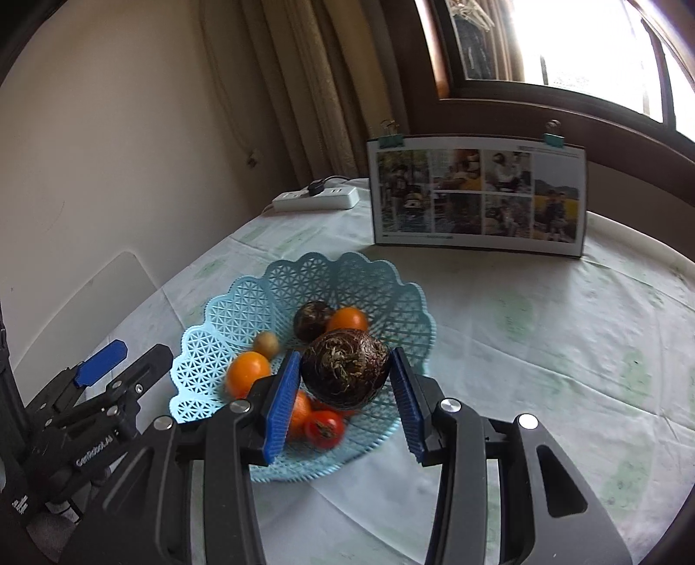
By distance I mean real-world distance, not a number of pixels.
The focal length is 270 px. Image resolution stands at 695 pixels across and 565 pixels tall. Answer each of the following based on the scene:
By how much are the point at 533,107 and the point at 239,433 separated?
0.768m

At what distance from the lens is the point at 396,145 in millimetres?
295

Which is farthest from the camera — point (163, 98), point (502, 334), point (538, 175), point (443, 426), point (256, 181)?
point (256, 181)

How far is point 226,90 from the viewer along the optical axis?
23.58 inches

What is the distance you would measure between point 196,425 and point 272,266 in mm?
217

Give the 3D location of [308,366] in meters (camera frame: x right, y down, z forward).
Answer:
(-0.016, 0.035, 0.114)

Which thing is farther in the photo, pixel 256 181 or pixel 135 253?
pixel 256 181

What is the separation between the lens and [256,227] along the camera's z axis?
0.518 metres

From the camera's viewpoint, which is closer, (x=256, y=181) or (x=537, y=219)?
(x=537, y=219)

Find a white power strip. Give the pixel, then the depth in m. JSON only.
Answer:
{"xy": [317, 199], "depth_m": 0.494}

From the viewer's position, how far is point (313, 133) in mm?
731

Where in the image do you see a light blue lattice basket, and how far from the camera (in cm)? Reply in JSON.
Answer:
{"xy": [217, 321], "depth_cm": 24.6}

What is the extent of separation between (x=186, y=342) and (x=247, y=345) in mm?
64

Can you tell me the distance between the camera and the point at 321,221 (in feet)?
1.498

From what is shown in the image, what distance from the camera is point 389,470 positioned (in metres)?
0.149

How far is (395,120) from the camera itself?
2.208 feet

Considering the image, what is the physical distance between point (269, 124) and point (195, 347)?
805 millimetres

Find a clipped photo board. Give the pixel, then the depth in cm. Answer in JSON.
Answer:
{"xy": [478, 195], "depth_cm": 28.1}

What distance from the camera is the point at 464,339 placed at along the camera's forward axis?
217 mm

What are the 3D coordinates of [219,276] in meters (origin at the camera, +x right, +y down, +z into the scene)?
(-0.205, -0.017, 0.401)
